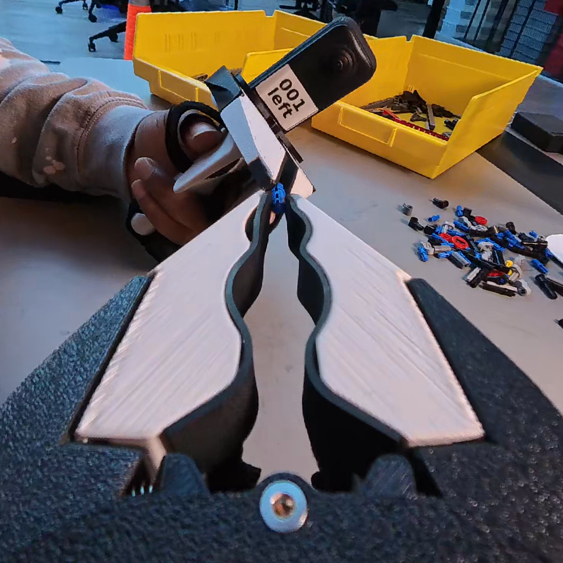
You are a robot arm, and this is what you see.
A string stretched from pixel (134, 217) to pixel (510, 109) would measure 0.568 m.
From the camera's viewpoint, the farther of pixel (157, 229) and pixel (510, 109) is pixel (510, 109).
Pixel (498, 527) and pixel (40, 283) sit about 0.302 m from each other.
